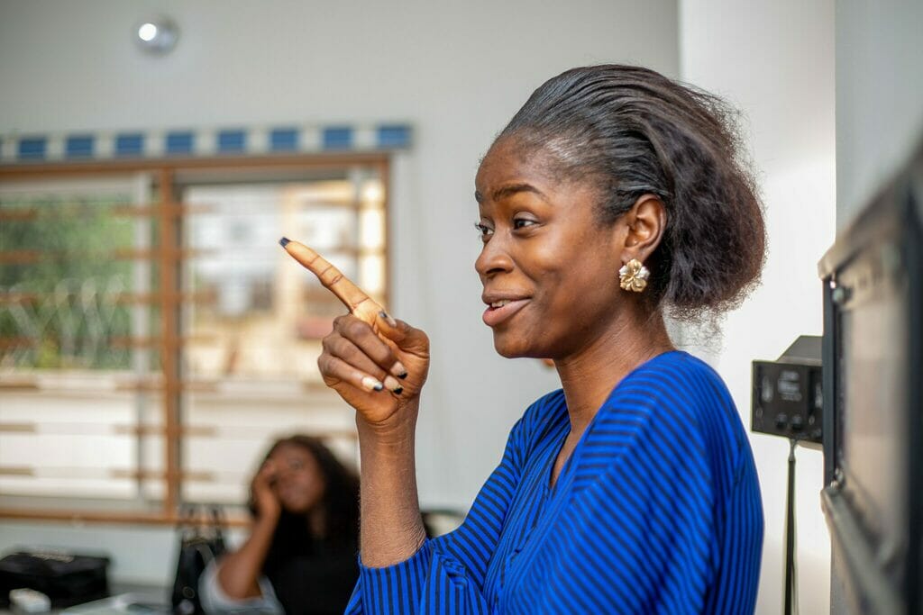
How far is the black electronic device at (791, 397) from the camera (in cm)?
161.9
